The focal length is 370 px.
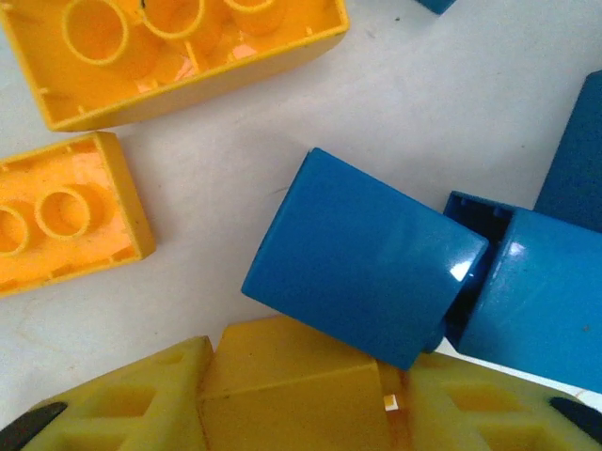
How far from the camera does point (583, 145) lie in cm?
8.9

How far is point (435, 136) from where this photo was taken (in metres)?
0.097

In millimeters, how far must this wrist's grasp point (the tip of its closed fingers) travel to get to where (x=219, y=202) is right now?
48

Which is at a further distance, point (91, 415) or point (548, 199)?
point (548, 199)

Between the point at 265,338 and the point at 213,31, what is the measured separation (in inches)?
2.89

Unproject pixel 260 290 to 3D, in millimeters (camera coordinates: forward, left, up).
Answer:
(73, 8, -13)

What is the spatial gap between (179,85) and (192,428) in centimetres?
6.4

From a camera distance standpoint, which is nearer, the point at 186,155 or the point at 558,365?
the point at 558,365

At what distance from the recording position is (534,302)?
7.3 cm

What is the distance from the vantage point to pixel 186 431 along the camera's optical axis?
63 millimetres

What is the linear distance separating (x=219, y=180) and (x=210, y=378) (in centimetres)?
4.9

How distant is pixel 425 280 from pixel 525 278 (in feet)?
0.064

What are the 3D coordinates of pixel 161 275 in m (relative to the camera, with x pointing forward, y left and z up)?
(0.105, 0.040, -0.014)

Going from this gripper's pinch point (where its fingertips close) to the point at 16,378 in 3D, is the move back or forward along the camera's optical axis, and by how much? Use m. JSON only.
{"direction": "forward", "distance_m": 0.018}

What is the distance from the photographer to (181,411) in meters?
0.062

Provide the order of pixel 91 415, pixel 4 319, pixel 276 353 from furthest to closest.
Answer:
pixel 4 319 → pixel 276 353 → pixel 91 415

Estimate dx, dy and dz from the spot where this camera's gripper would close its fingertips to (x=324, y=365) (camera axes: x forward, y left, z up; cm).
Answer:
(-1.5, -0.3, 0.5)

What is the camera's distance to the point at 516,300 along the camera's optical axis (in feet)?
0.238

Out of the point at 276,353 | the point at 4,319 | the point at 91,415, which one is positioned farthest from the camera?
the point at 4,319

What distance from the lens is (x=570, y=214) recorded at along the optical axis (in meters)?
0.087

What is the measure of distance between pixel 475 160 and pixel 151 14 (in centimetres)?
8.4

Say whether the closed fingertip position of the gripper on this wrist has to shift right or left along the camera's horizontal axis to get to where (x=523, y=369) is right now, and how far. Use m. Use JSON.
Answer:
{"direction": "right", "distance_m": 0.044}

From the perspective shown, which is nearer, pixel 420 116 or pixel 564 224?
pixel 564 224

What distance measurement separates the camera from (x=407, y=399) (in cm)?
7.5

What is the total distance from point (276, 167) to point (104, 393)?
0.063 m

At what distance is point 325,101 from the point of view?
0.095 meters

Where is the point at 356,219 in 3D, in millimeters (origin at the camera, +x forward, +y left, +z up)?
(69, -10, 1)
